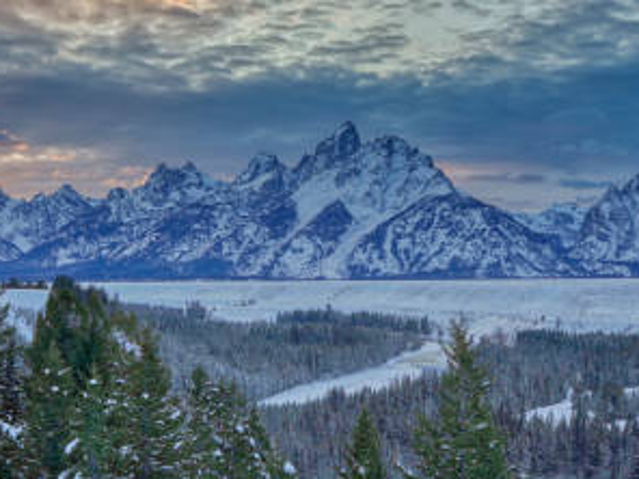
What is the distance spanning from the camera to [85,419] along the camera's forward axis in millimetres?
25633

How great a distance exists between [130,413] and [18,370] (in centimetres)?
1605

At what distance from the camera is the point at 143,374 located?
2945 centimetres

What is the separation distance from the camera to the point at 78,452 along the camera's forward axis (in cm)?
2581

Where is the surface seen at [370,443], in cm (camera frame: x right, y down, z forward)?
(187, 758, 2950)

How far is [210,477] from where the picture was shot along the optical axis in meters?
28.7

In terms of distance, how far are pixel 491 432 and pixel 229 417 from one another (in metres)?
9.55

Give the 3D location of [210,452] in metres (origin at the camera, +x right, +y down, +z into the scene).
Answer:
(-4.06, 7.88, 29.29)

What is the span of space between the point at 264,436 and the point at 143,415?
4744mm

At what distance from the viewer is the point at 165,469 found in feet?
95.2

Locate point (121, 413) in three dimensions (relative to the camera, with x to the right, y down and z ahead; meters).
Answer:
(-7.01, 6.15, 27.87)

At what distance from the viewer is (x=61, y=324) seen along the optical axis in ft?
171

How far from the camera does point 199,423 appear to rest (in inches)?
1198

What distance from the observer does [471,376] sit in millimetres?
28430

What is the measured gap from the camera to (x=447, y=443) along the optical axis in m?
27.8

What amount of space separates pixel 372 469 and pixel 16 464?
13.7 metres
